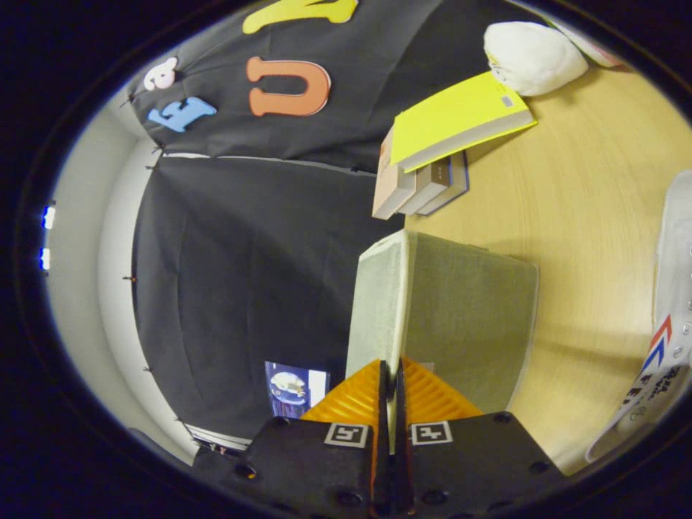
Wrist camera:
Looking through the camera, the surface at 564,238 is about 165mm away.
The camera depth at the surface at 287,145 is 827mm.
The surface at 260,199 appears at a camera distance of 926mm.
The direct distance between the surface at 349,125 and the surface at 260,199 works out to 509mm.
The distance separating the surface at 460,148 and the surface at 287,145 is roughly 761mm.
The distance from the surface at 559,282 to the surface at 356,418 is 244mm.
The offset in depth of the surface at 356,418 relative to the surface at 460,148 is -213mm.
